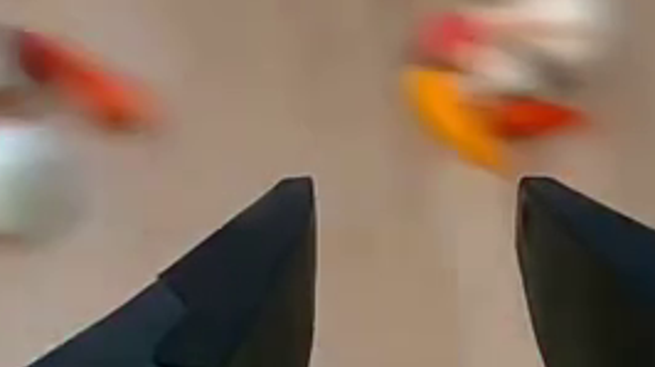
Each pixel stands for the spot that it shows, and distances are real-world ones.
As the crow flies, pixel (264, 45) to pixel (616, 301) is 26.8 cm.
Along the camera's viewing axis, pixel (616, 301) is 7.8 cm out.
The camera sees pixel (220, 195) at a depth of 29.8 cm.
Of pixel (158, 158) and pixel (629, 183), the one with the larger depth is pixel (629, 183).
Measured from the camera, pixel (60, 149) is 28.7 cm away.
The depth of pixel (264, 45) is 33.1 cm.
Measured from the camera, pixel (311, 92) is 32.8 cm away.
